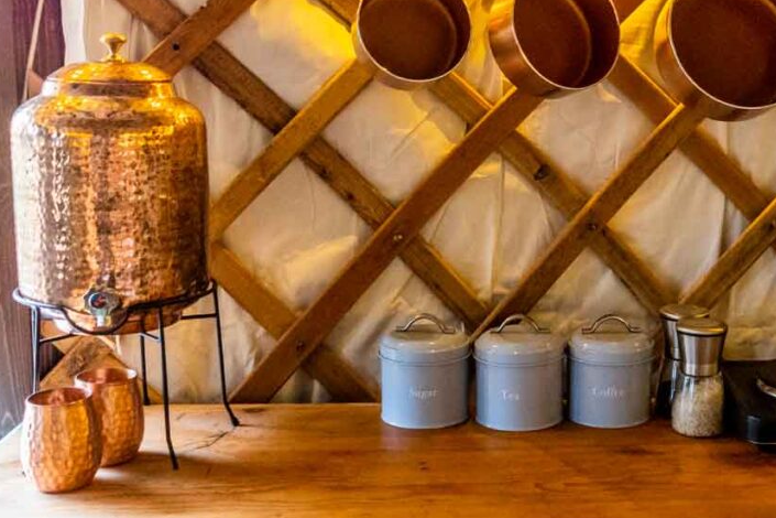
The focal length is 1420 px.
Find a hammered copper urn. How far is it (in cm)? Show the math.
Location: (110, 196)
Opposite edges: (106, 36), (115, 332)
Apparent size = √((115 − 106)² + (332 − 36)²) = 296 px
True size ≈ 33.3 cm
Distance = focal length × true size / apparent size = 1420 × 33.3 / 296 = 159.7 cm
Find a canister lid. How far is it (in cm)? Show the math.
Location: (110, 75)
Opposite edges: (45, 79), (170, 75)
Apparent size = √((170 − 45)² + (79 − 75)²) = 125 px
True size ≈ 14.2 cm
Distance = focal length × true size / apparent size = 1420 × 14.2 / 125 = 161.3 cm
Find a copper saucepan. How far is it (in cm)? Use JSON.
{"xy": [735, 21], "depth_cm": 189.6}
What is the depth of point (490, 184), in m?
1.95
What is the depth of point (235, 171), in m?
1.90
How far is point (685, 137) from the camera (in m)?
1.94
